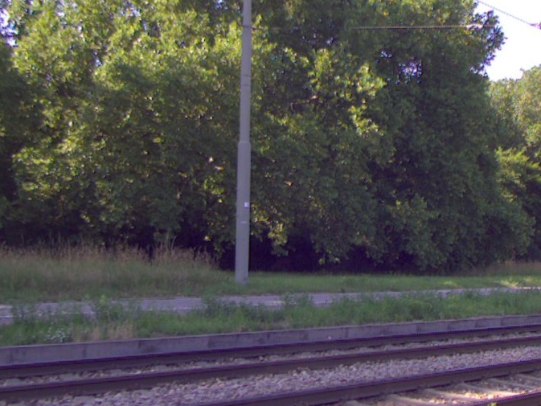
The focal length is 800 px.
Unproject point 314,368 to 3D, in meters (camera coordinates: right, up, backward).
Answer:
(0.55, -1.96, -9.68)

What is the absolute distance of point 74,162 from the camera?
128 feet

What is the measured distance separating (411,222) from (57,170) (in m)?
18.8

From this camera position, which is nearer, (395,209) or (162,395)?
(162,395)

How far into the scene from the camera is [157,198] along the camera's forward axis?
36.9 metres

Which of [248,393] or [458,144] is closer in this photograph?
[248,393]

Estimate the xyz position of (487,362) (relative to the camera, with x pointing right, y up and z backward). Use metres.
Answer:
(3.00, -2.11, -10.73)

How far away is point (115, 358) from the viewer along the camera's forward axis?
31.6 feet

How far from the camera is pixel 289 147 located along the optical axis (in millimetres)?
37461

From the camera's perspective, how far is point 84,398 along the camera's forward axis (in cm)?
752

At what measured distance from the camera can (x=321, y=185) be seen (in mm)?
38798

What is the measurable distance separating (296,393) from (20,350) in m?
3.94

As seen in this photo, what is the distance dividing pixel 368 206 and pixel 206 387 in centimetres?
3406

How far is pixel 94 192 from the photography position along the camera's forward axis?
39.4 metres

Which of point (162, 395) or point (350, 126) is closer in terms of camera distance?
point (162, 395)

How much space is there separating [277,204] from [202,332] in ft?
94.6

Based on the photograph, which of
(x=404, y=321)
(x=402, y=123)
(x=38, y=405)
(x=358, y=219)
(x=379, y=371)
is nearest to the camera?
(x=38, y=405)

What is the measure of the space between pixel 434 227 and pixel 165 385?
4089cm

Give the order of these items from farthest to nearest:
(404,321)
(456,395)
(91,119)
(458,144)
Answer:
1. (458,144)
2. (91,119)
3. (404,321)
4. (456,395)

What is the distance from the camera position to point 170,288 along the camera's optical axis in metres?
19.5

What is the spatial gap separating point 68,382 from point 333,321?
7.24 metres

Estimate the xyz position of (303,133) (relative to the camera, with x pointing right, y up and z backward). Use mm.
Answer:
(1599, 3156, -37998)

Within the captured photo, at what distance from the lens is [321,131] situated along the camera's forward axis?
41.6 meters
